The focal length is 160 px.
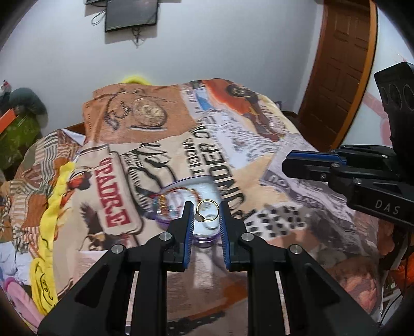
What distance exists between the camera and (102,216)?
0.621 ft

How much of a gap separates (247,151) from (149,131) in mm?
296

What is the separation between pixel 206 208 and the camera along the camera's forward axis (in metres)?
0.211

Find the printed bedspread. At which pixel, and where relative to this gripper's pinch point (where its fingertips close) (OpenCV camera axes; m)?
[258, 159], offset (0.097, -0.047, 0.158)

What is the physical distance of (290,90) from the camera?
1735 mm

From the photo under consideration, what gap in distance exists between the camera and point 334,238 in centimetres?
15.8

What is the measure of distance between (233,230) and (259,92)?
185.6 centimetres

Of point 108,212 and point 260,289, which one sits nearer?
point 260,289

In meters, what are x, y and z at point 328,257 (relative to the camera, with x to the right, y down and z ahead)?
(0.155, 0.116, 0.134)

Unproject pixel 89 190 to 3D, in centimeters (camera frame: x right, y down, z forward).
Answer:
(-19.3, 3.9, 20.7)

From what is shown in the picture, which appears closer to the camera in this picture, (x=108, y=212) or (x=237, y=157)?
(x=108, y=212)

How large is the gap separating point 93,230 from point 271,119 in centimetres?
65.1

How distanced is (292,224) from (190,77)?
4.606 feet

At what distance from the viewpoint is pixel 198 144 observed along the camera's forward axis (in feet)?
1.053

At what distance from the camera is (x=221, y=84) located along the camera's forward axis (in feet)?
2.271

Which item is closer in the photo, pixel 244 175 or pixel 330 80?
pixel 244 175

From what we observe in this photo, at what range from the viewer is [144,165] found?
0.901 feet

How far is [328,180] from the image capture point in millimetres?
93
